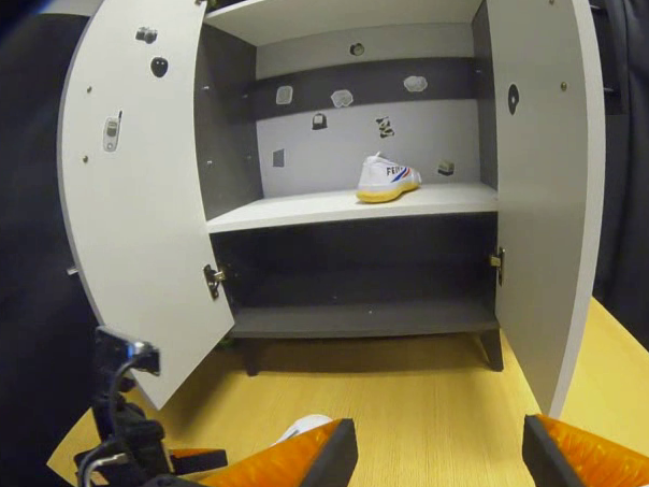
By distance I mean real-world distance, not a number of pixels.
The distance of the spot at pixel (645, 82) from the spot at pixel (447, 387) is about 1151 mm.
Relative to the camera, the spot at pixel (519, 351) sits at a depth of 348 mm.
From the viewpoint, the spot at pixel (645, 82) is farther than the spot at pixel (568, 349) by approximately 371 mm.
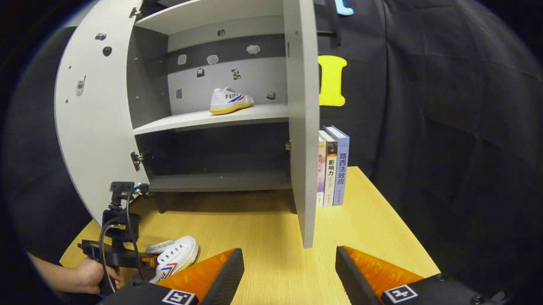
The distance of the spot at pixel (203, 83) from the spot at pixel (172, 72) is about 165 mm.
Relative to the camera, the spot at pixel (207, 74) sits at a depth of 660 mm.
